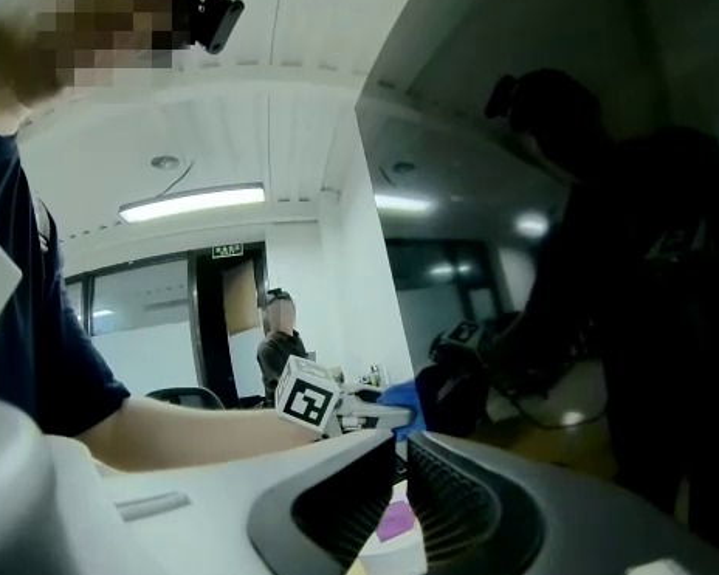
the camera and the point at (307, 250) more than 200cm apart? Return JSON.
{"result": true}
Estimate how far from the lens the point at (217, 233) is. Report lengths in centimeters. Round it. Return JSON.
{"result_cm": 266}
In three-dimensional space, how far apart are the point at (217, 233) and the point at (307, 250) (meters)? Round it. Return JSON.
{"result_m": 1.09}
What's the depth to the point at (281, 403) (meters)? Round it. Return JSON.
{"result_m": 0.28}
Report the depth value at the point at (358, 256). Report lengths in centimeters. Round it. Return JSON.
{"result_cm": 216}
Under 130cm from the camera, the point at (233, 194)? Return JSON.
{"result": false}
